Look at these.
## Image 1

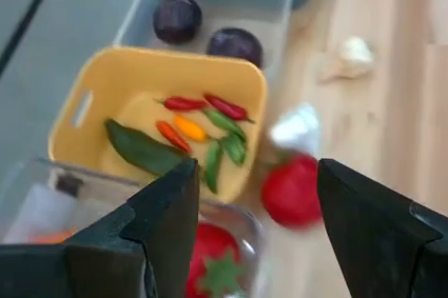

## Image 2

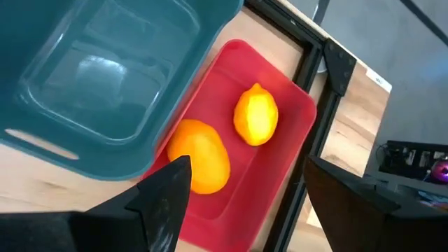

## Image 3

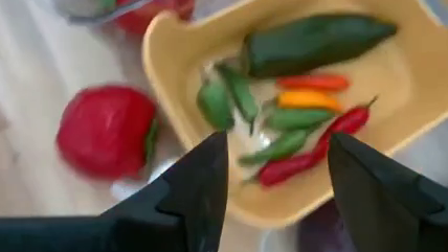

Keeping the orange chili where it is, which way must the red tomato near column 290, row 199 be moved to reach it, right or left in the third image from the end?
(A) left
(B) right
(A) left
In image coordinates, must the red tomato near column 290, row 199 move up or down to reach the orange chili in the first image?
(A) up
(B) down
(A) up
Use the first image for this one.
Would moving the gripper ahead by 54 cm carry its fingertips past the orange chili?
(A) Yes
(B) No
(A) Yes
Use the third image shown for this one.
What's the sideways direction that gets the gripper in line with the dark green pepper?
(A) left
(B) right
(B) right
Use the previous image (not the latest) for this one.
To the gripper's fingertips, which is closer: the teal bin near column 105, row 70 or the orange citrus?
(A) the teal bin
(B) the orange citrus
(B) the orange citrus
